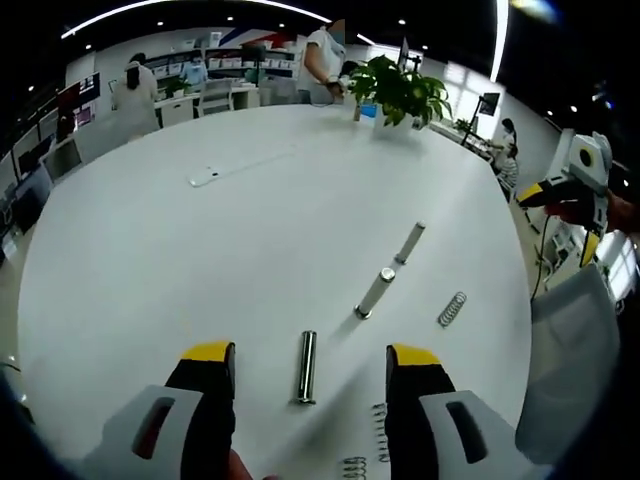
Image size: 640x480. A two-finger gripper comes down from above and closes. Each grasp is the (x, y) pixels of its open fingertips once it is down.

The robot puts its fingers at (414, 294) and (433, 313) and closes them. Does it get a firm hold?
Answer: No

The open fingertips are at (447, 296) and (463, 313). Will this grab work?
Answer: Yes

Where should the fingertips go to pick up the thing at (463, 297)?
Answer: [[443, 295], [464, 316]]

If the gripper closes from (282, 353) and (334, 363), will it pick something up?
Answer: Yes

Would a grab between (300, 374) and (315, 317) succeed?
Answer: No

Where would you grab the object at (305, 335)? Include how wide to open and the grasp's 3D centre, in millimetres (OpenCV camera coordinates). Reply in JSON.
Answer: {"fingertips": [[279, 366], [334, 371]], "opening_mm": 41, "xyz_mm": [-6, 89, 139]}

